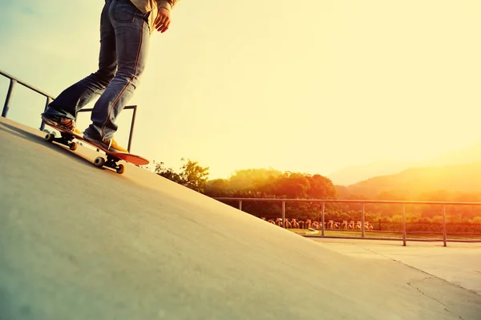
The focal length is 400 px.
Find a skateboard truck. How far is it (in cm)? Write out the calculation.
Position in the image: (62, 139)
Opposite edges: (45, 135), (78, 144)
Size in pixels = √((78 − 45)² + (144 − 135)²) = 34 px
Real size ≈ 22.3 cm
Distance from the camera = focal length × real size ÷ size in pixels = 400 × 22.3 ÷ 34 = 262.4 cm
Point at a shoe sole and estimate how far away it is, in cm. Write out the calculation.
Position in the image: (56, 123)
Opposite edges: (42, 118), (73, 131)
Size in pixels = √((73 − 42)² + (131 − 118)²) = 34 px
Real size ≈ 21.3 cm
Distance from the camera = focal length × real size ÷ size in pixels = 400 × 21.3 ÷ 34 = 250.6 cm
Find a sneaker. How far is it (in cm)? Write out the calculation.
Position in the image: (107, 144)
Opposite edges: (83, 135), (128, 152)
Size in pixels = √((128 − 83)² + (152 − 135)²) = 48 px
Real size ≈ 30.0 cm
Distance from the camera = focal length × real size ÷ size in pixels = 400 × 30.0 ÷ 48 = 250.0 cm
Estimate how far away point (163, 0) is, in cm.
258.7
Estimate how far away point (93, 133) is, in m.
2.392
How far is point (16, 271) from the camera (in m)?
1.094
